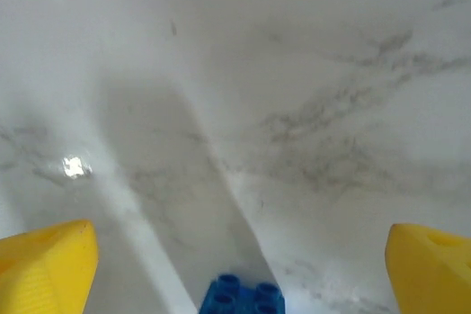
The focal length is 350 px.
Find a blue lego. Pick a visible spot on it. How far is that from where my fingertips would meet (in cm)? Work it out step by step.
Where the fingertips would meet: at (242, 241), depth ≈ 9.3 cm
Blue lego: at (228, 299), depth ≈ 13.0 cm
Forward = object depth − fingertip depth = 13.0 − 9.3 = 3.7 cm
Right of the fingertips ≈ -0.5 cm
Down from the fingertips ≈ 3.6 cm
Straight-line distance = √(forward² + right² + down²) = √(3.7² + (-0.5)² + 3.6²) = 5.2 cm
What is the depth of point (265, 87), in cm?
15.1
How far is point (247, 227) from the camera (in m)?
0.15
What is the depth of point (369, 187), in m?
0.14
